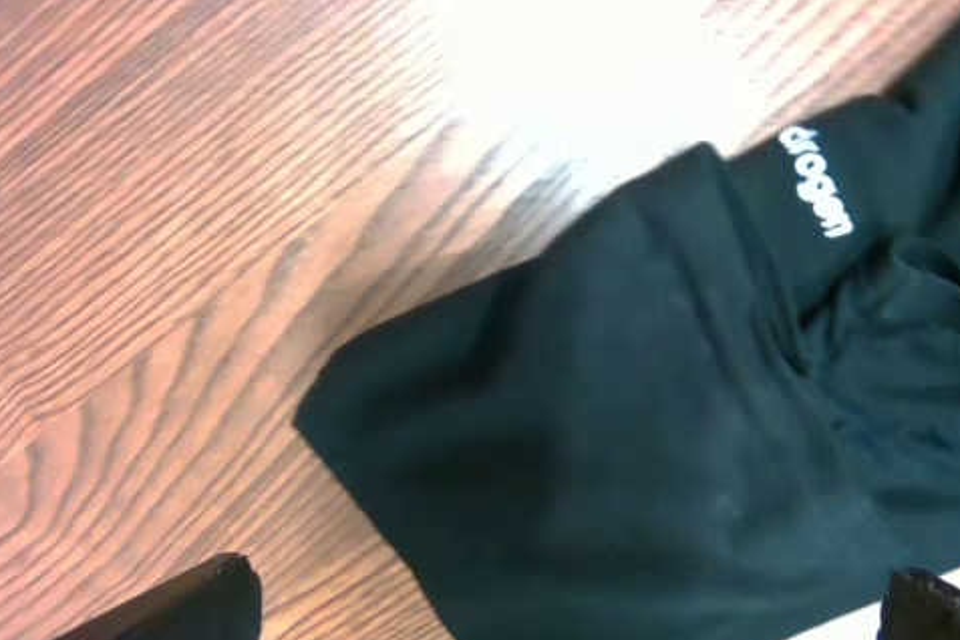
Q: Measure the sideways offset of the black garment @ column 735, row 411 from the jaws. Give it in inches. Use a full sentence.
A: The TCP must translate sideways to align with the black garment @ column 735, row 411, by 2.6 inches right.
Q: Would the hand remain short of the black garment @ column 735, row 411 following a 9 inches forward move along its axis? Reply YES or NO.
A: NO.
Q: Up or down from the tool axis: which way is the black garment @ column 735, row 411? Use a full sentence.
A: For pointing at the black garment @ column 735, row 411, the required vertical shift in the end effector's frame is down.
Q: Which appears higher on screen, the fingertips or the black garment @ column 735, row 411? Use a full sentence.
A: In the photo, the black garment @ column 735, row 411 appears higher than the fingertips.
